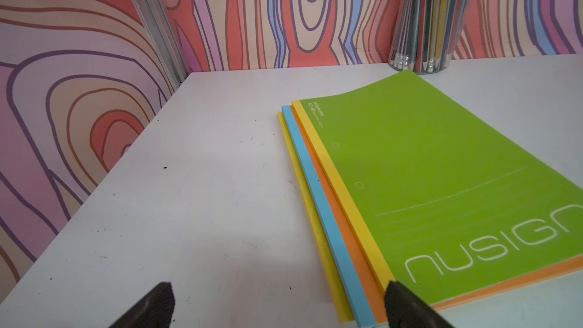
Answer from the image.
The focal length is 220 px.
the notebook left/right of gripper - right
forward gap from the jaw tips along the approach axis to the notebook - 8.6 cm
